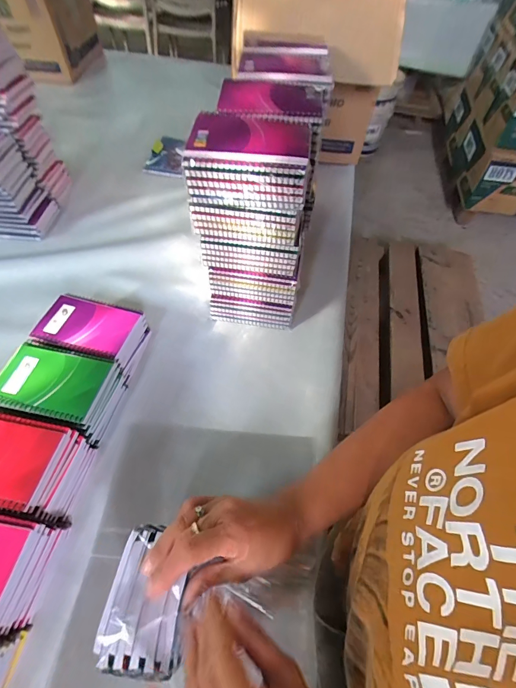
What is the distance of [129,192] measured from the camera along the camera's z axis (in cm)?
79.8

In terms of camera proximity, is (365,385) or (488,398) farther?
(365,385)

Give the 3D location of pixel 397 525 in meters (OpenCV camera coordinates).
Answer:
(0.092, 0.120, 0.231)

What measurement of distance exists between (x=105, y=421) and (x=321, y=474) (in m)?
0.304

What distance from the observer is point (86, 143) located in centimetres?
87.9

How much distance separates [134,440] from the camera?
0.469m

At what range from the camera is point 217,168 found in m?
0.367

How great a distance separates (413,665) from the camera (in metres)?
0.182

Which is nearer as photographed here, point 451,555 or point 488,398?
point 451,555

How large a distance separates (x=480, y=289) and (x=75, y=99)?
66.47 inches

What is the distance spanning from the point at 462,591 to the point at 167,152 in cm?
97.4

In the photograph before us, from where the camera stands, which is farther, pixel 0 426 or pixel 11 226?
pixel 11 226

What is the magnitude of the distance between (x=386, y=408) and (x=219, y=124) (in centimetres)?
35.7

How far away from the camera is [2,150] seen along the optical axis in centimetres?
58.3

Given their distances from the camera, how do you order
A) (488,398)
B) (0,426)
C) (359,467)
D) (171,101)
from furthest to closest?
(171,101), (0,426), (359,467), (488,398)

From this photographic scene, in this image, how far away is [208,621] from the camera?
0.810 ft

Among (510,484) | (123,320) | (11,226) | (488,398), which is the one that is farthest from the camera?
(11,226)

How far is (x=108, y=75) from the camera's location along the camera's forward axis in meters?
1.185

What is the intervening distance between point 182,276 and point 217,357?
0.611 ft

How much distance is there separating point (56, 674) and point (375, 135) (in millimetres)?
2669

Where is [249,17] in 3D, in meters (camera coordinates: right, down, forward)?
(-0.017, -0.650, 0.696)

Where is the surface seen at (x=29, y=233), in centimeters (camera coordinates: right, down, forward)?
(-43.6, -21.0, 66.7)

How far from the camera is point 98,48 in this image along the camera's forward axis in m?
1.120
